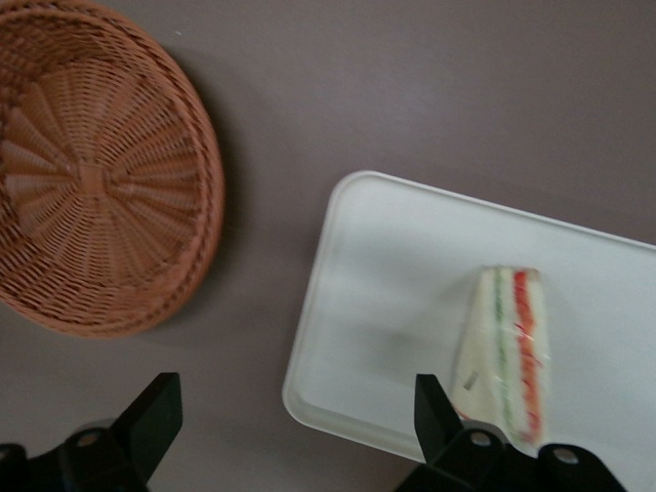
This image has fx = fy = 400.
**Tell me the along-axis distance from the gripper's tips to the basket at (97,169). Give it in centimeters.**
23.7 cm

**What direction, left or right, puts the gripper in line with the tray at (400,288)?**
right

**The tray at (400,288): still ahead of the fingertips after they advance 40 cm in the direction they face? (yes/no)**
no

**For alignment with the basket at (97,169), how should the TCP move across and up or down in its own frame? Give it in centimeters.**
21.1 cm left and 9.3 cm up

